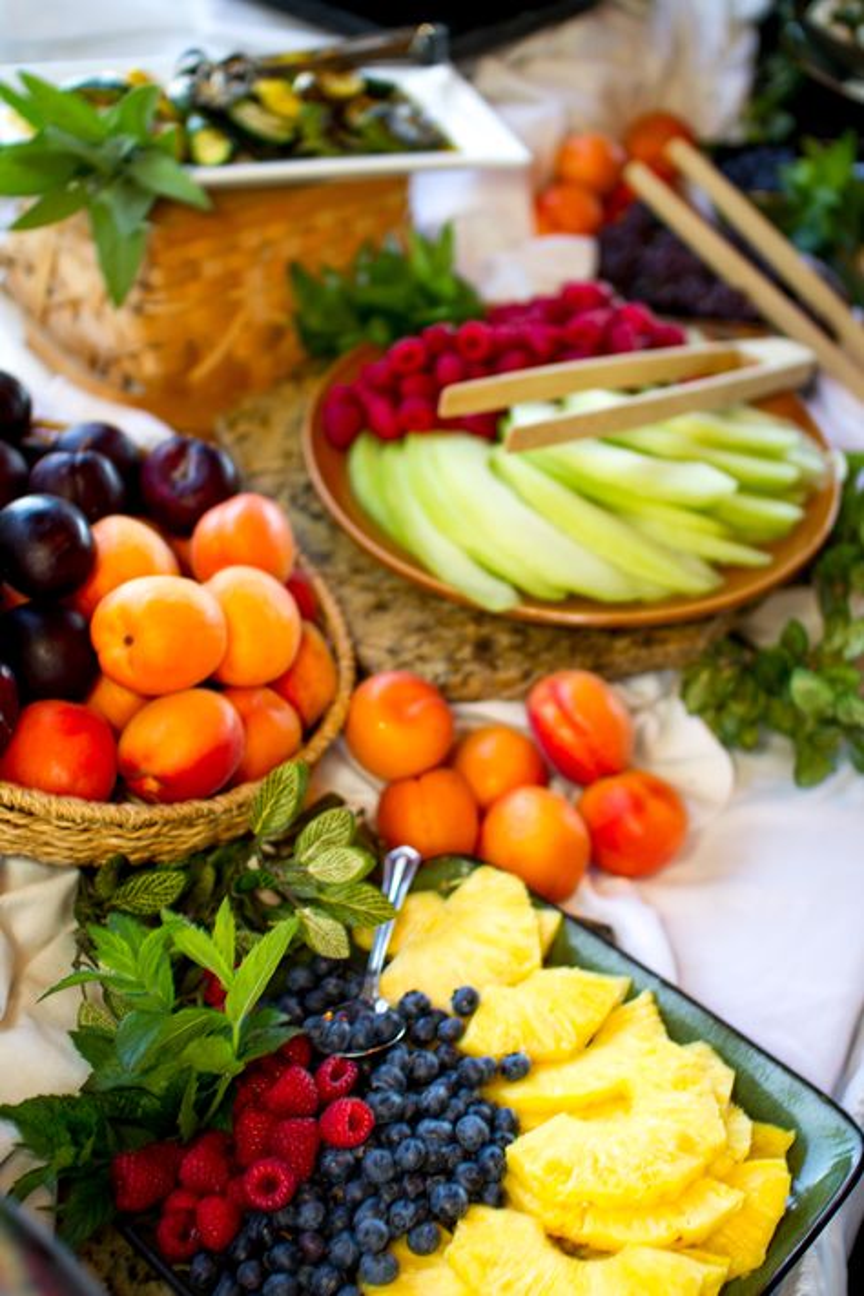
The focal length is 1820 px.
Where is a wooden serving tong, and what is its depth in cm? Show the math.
Position in the image: (638, 370)
Opposite edges: (438, 411), (813, 363)
Apparent size = √((813 − 438)² + (411 − 363)²) = 378 px
Real size ≈ 23.1 cm
Depth = focal length × real size ÷ apparent size = 1820 × 23.1 ÷ 378 = 111.2 cm
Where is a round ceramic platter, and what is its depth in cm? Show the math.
Position in the image: (573, 607)
Opposite edges: (321, 498), (802, 564)
Apparent size = √((802 − 321)² + (564 − 498)²) = 486 px
Real size ≈ 29.2 cm
Depth = focal length × real size ÷ apparent size = 1820 × 29.2 ÷ 486 = 109.3 cm
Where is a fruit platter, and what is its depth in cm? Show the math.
Position in the image: (575, 494)
Opposite edges: (305, 429), (830, 524)
Apparent size = √((830 − 305)² + (524 − 429)²) = 534 px
Real size ≈ 32.2 cm
Depth = focal length × real size ÷ apparent size = 1820 × 32.2 ÷ 534 = 109.7 cm
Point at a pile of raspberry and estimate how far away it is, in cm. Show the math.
Position in the image: (482, 356)
Opposite edges: (321, 414), (649, 308)
Apparent size = √((649 − 321)² + (414 − 308)²) = 345 px
Real size ≈ 21.6 cm
Depth = focal length × real size ÷ apparent size = 1820 × 21.6 ÷ 345 = 113.9 cm
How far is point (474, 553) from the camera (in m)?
1.073
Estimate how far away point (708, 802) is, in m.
1.045
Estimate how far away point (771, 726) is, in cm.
105.2
